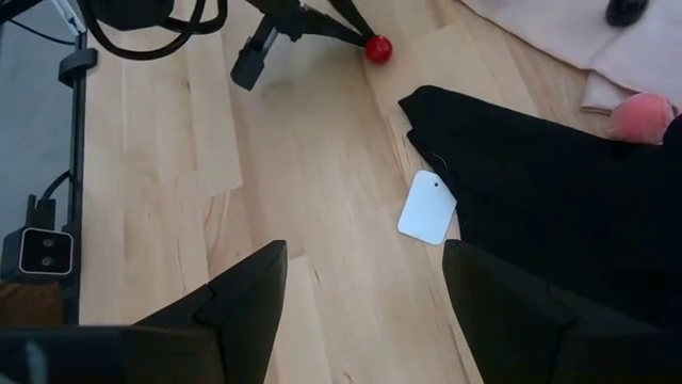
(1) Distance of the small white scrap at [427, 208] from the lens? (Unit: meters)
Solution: 0.265 m.
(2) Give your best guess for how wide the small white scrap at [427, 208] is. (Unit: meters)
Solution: I'd estimate 0.036 m.
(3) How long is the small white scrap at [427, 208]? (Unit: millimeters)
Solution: It's 50 mm long.
